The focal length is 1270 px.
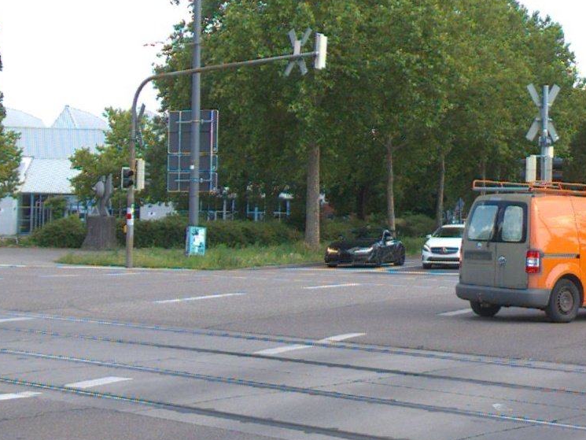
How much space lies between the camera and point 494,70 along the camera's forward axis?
64.5 metres

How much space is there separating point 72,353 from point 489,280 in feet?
21.1

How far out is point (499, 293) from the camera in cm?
1768

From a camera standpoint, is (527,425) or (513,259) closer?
(527,425)

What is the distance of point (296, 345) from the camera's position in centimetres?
1517

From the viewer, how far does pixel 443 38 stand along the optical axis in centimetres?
4762

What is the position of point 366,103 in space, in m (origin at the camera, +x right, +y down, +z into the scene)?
(2.93, -4.36, 49.78)

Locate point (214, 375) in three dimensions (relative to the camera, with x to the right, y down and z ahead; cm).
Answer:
(-75, 142, 1235)

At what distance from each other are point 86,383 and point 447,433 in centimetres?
388

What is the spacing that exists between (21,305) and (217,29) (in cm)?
3060

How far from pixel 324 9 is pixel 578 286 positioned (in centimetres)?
3064

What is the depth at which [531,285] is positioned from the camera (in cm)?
1762

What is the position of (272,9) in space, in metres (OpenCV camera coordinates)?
(-0.70, -7.10, 45.08)

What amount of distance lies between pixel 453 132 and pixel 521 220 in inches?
2100

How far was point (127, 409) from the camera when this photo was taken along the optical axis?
1009 cm

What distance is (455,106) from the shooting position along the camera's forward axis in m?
61.4

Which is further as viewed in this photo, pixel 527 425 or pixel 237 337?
pixel 237 337

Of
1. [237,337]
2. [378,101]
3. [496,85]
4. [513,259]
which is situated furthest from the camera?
[496,85]

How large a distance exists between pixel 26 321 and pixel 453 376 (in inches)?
303

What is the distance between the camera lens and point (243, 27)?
44397 millimetres

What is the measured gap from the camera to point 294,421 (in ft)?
31.3

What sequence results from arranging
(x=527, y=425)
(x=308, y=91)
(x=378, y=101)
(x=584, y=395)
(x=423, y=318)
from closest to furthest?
(x=527, y=425)
(x=584, y=395)
(x=423, y=318)
(x=308, y=91)
(x=378, y=101)

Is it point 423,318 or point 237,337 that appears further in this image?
point 423,318
